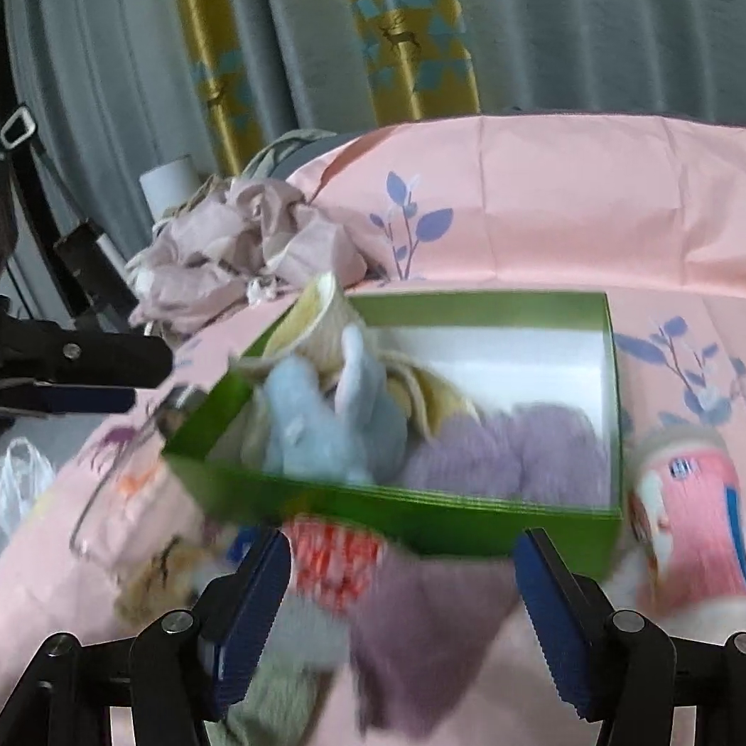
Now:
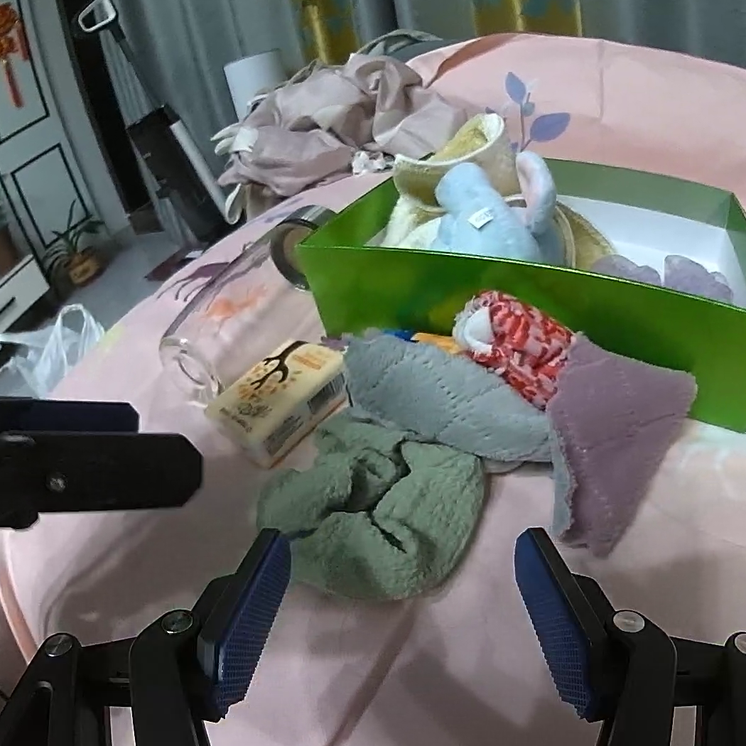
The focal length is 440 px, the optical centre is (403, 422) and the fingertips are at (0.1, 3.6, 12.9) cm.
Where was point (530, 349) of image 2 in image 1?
[331, 578]
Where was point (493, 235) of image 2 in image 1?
[309, 447]
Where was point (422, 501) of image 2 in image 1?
[265, 698]
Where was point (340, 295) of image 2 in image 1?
[205, 493]
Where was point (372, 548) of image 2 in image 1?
[220, 745]
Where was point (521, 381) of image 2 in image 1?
[325, 608]
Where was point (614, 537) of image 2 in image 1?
[427, 727]
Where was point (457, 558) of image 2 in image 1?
[298, 741]
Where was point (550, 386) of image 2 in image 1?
[351, 611]
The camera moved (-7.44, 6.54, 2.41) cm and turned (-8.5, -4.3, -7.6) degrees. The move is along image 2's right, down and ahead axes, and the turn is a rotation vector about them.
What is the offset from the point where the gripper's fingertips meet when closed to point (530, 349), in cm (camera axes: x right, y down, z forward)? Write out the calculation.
Same point in image 1: (331, 578)
Lens distortion: small
With the camera's turn undone = (331, 578) rotated by (8.5, 4.3, 7.6) degrees = (352, 499)
Parallax in x = 352 - 530 = -178 px
Pixels from centre = 352 - 403 = -51 px
Depth = (focal length · move right - pixels from centre · move ahead) / parallax = (440 · (-7.44) - (-51) · 2.41) / (-178) = (-3273.6 - (-122.91)) / (-178) = -3150.69 / (-178) = 17.7 cm
Right of the camera ≈ 5.3 cm
Down from the camera ≈ -3.1 cm
From the fingertips = (right, down, depth) - fingertips = (5.3, -3.1, 17.7) - (0.1, 3.6, 12.9) = (5.2, -6.7, 4.8) cm
Between the fingers? no
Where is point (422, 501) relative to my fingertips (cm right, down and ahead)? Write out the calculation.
Same point in image 1: (265, 698)
Lens distortion: too large to triangulate
Estimated depth ≈ 16.7 cm
Right of the camera = (x - centre x) · depth / focal length = (422 - 403) · 16.7 / 440 = 0.7 cm
Down from the camera = (y - centre y) · depth / focal length = (501 - 422) · 16.7 / 440 = 3.0 cm
From the fingertips = (right, down, depth) - fingertips = (0.7, 3.0, 16.7) - (0.1, 3.6, 12.9) = (0.6, -0.6, 3.8) cm
Between the fingers? no
